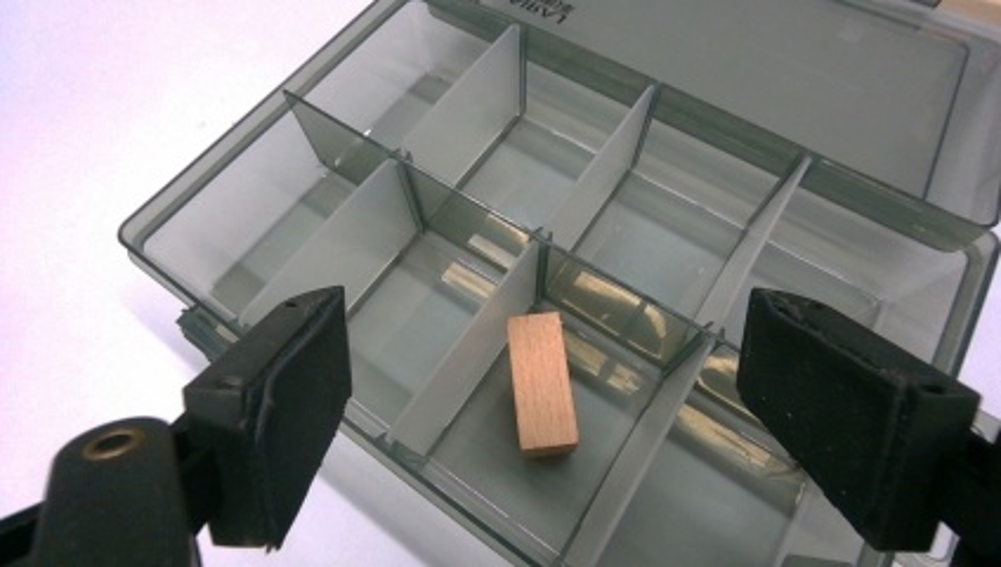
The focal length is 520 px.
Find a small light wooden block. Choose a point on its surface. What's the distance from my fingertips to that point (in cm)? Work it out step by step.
Where the fingertips would meet: at (540, 312), depth: about 11.2 cm
Small light wooden block: at (539, 374), depth: about 13.2 cm
Ahead = object depth - fingertip depth = 13.2 - 11.2 = 2.0 cm
Right of the fingertips: about 0.1 cm
Down from the fingertips: about 1.7 cm
Distance = sqrt(ahead^2 + right^2 + down^2) = sqrt(2.0^2 + 0.1^2 + 1.7^2) = 2.6 cm
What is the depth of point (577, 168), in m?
0.190
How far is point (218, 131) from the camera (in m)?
0.207
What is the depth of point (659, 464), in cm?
14.6
